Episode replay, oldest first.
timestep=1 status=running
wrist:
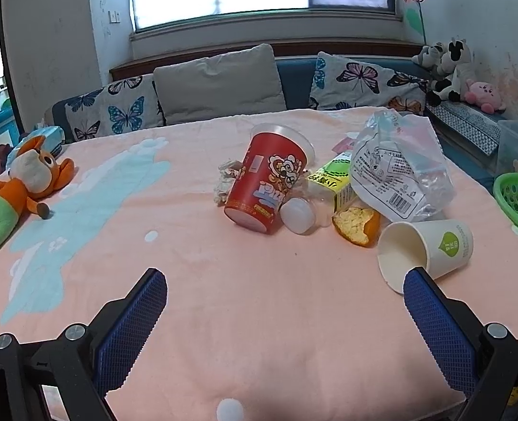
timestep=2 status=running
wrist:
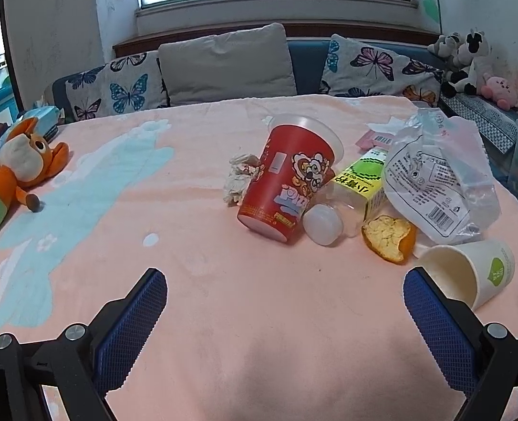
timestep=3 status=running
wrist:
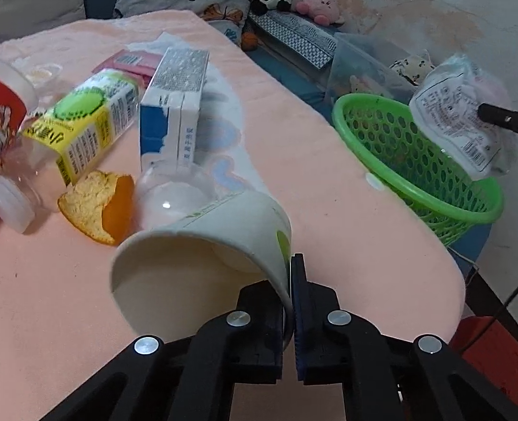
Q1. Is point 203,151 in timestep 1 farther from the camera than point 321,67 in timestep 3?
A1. no

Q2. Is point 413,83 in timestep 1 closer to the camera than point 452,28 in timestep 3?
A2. no

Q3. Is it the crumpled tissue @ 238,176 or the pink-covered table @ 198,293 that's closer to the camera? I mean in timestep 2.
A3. pink-covered table

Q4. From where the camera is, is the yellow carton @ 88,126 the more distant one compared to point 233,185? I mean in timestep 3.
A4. no

